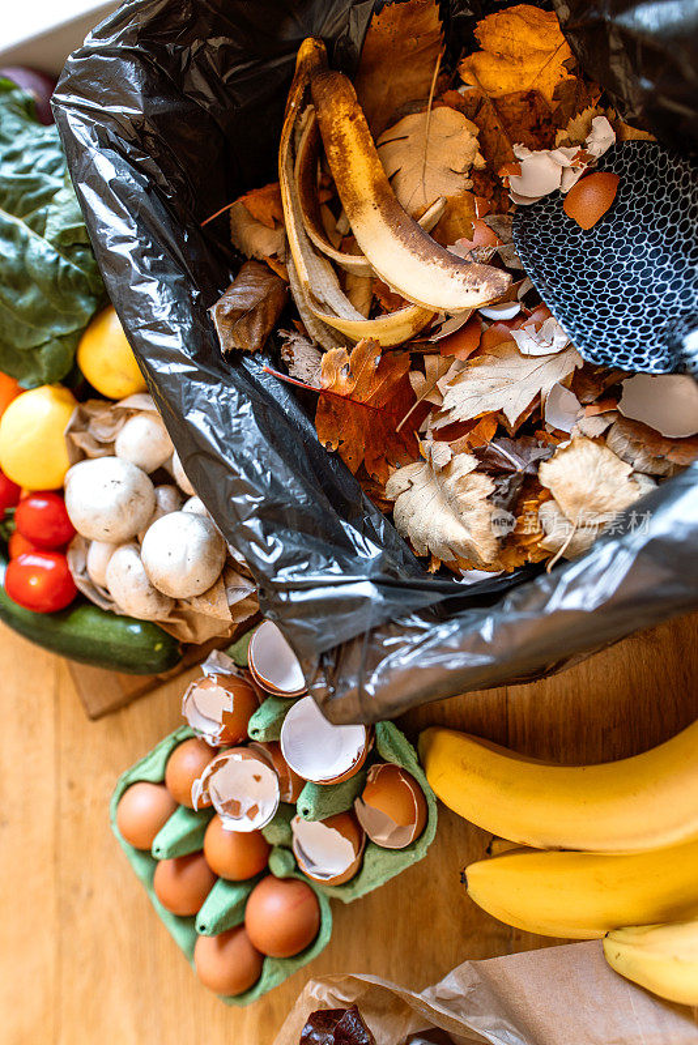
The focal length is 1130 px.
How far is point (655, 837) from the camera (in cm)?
60.5
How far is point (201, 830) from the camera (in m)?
0.72
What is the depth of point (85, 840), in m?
0.81
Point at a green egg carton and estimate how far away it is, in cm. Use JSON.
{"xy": [280, 841], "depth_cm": 70.4}
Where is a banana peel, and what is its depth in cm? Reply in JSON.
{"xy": [302, 250], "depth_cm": 63.9}
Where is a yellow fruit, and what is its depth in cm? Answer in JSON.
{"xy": [109, 358], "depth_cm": 71.7}
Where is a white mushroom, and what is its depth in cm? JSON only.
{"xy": [109, 499], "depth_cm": 69.4}
